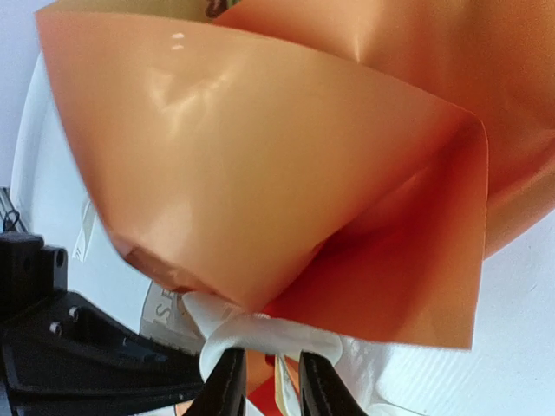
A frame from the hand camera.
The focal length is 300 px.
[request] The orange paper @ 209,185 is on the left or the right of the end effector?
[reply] I'm going with left.
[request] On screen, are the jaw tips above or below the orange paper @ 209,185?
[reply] In the picture, the jaw tips are below the orange paper @ 209,185.
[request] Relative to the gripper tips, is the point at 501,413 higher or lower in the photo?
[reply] In the photo, the point at 501,413 appears lower than the gripper tips.
